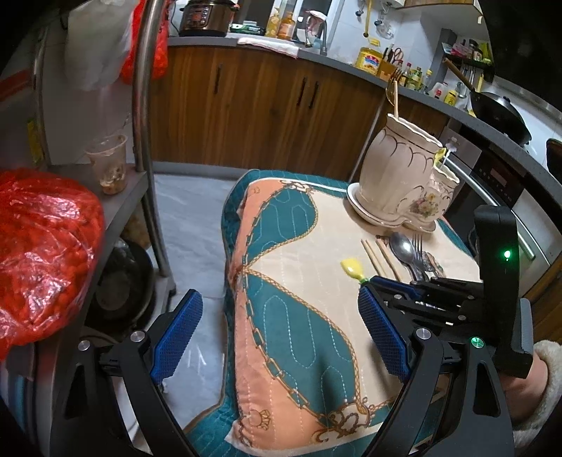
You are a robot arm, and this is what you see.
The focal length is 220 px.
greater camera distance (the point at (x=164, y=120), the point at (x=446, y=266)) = point at (x=164, y=120)
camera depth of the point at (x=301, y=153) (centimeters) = 112.1
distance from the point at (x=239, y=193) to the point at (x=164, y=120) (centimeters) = 90.2
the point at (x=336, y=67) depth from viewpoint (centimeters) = 76.7
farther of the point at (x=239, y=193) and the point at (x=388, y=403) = point at (x=239, y=193)
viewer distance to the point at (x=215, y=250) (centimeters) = 84.2
